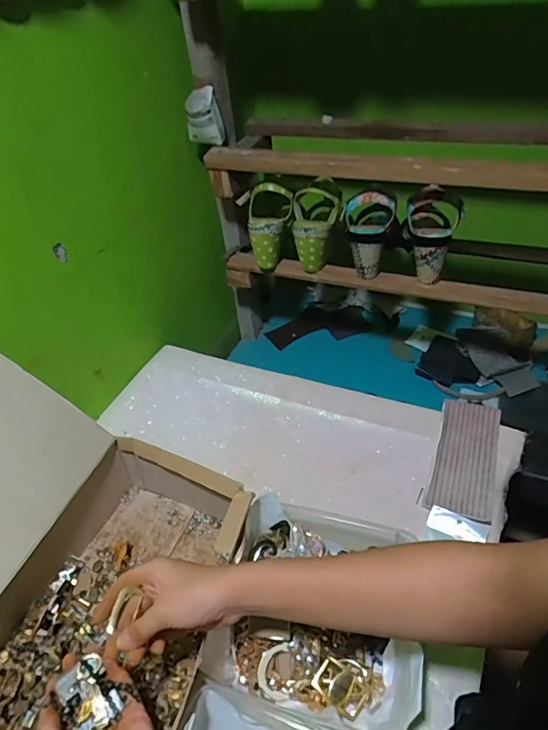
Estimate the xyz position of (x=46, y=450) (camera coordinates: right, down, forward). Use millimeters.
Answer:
(-269, 101, 566)

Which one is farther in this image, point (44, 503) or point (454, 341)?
point (454, 341)

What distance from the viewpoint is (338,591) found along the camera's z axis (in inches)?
14.93

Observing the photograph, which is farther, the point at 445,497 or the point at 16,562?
the point at 445,497

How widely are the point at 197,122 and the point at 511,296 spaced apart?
0.582 m

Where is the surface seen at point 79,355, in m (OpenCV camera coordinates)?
(-0.297, -0.014, 0.730)

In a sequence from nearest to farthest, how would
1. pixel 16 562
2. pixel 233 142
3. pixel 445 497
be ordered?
pixel 16 562 < pixel 445 497 < pixel 233 142

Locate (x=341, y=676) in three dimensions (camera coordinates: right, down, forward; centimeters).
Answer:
(6.5, 30.1, 46.2)

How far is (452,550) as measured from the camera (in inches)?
14.61

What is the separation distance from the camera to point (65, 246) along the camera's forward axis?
679mm

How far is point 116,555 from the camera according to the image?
599 mm

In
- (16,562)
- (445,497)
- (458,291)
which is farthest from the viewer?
(458,291)

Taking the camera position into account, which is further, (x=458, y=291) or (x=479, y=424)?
(x=458, y=291)

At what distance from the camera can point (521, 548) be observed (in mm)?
337

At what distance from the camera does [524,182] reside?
2.057 feet

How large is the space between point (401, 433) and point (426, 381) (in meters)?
0.299

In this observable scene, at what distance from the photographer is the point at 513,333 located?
0.996 metres

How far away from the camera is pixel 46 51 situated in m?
0.590

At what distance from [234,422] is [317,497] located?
0.183 meters

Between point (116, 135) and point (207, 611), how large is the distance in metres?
0.668

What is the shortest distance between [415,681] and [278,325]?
85.7 centimetres

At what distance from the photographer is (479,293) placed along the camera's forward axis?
30.15 inches

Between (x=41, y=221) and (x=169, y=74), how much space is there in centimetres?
32.7
